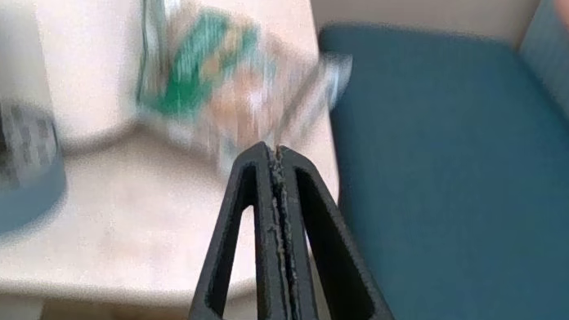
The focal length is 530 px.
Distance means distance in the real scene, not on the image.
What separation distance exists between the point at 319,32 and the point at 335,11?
68 millimetres

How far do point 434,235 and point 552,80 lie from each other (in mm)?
644

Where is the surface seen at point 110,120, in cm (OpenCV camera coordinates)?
(-16.2, -3.7, 47.7)

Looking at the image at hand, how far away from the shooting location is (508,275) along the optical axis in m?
0.830

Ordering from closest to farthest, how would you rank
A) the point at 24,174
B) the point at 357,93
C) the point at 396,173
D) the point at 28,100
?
the point at 24,174 → the point at 28,100 → the point at 396,173 → the point at 357,93

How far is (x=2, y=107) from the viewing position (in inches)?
17.62

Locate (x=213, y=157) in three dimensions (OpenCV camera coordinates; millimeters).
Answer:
(-68, -2, 500)

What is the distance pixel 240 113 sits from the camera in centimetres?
47.8

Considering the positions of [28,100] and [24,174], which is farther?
[28,100]

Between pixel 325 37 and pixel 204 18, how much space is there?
88.9 cm

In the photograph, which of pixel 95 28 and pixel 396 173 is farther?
pixel 396 173

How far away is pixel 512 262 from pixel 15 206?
737 mm

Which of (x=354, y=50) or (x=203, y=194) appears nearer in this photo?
(x=203, y=194)

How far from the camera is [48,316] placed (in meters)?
1.114

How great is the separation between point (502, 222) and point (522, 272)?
0.105 meters

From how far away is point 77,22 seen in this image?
410mm

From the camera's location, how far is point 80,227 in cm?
41.3

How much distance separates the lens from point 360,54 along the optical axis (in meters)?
1.329

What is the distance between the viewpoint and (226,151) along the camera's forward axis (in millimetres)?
467

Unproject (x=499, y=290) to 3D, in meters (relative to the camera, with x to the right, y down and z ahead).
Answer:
(0.314, 0.193, 0.806)

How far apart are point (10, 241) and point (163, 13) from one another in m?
0.240

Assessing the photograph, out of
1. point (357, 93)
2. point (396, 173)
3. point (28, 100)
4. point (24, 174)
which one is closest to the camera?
point (24, 174)

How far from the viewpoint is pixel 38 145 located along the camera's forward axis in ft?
1.355
